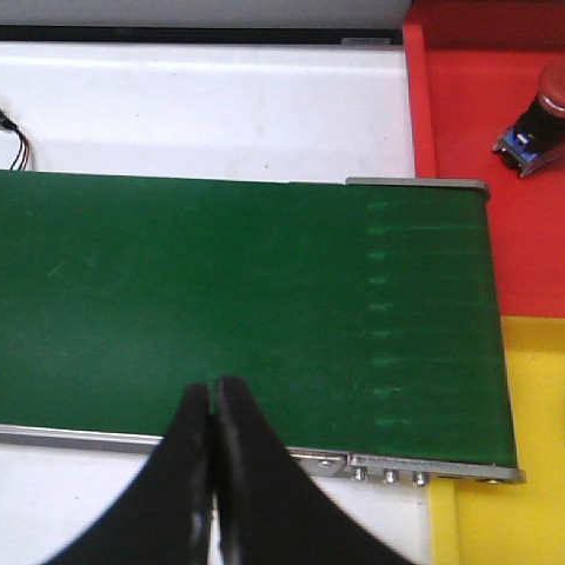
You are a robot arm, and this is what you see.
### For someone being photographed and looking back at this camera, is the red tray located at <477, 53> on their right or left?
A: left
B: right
A

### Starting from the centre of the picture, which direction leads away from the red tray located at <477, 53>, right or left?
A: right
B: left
B

